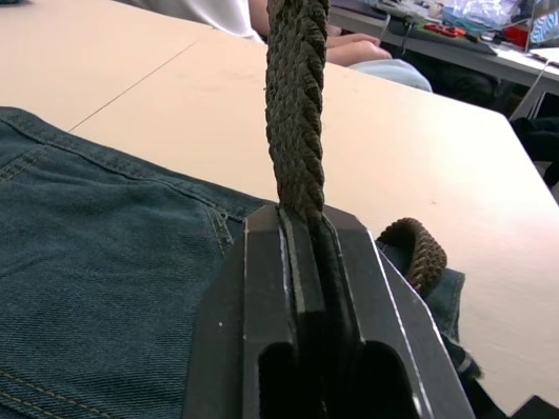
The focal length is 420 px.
1. Could you work out the distance between the spot at pixel column 107, row 124 and the spot at pixel column 132, row 335?
A) 8 inches
B) 4 inches
A
2. Distance, the braided belt located at column 298, row 101 to the spot at pixel column 88, row 280?
A) 4 inches
B) 6 inches
B
3. Let me know the depth of the braided belt located at column 298, row 101.
A) 2 inches
B) 5 inches
C) 1 inch
D) 3 inches
D
